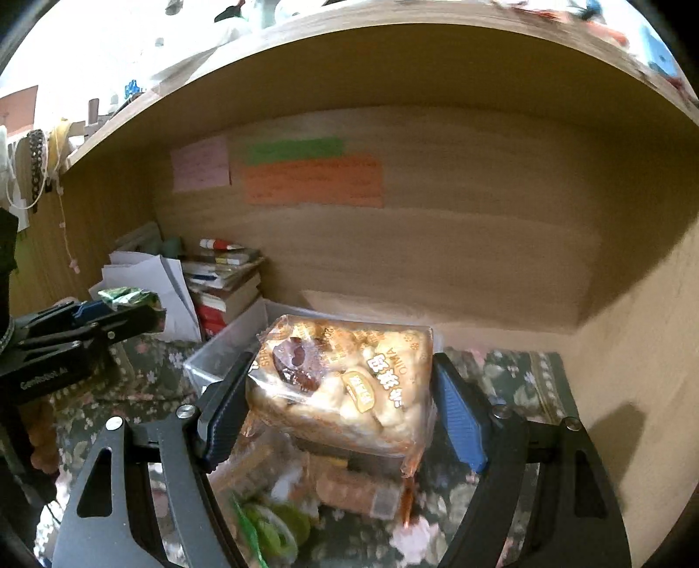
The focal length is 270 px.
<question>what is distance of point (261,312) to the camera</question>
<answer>14.6 inches</answer>
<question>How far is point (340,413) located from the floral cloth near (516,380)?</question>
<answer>13.0 inches</answer>
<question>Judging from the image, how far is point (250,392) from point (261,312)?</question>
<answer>11.2 inches</answer>
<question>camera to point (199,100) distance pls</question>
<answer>6.1 inches</answer>
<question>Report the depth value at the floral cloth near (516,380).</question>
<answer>11.9 inches</answer>
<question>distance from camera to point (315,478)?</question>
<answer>7.3 inches</answer>
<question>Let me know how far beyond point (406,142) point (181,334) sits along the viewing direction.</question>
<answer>3.9 inches</answer>
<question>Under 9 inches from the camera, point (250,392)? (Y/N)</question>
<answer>Y</answer>
